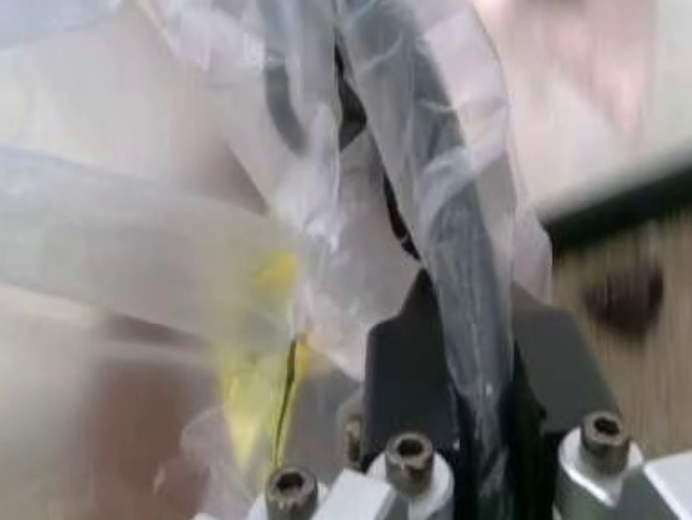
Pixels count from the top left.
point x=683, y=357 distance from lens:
43.0 cm
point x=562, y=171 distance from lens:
47.6 cm
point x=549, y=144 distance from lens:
45.3 cm
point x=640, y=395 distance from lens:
43.7 cm
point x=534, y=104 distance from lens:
42.5 cm
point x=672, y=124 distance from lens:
43.9 cm
